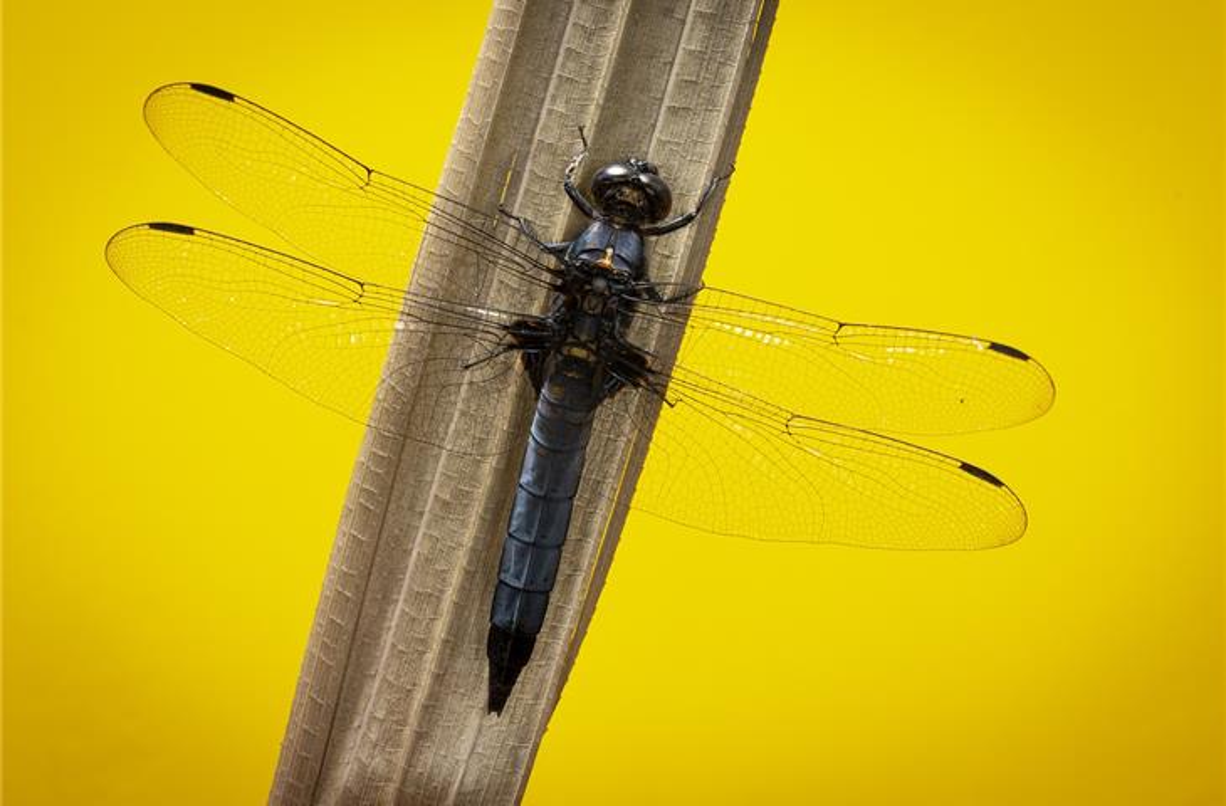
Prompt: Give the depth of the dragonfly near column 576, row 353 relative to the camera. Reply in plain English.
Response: That's 16.5 cm.

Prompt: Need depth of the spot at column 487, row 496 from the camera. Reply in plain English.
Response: Its depth is about 16.9 cm.

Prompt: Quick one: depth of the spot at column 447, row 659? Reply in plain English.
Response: The camera is 17.2 cm from the spot at column 447, row 659.

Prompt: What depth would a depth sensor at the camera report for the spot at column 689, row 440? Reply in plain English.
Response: About 17.3 cm.

